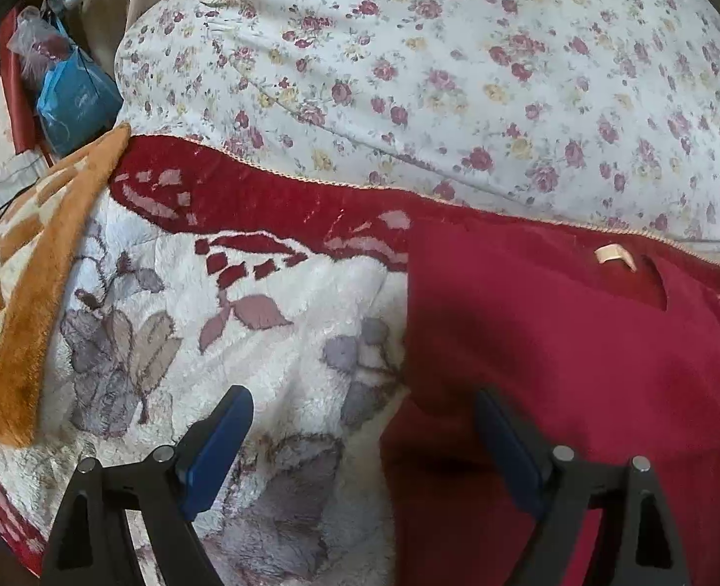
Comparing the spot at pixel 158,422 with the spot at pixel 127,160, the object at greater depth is the spot at pixel 127,160.
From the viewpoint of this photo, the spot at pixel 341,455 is 5 inches away.
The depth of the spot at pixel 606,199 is 10 inches.
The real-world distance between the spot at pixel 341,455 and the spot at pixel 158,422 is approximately 5 inches.
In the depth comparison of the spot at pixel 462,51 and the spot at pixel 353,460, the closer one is the spot at pixel 353,460.
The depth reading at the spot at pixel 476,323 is 5 inches.
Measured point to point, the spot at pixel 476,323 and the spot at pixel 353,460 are 3 inches apart.
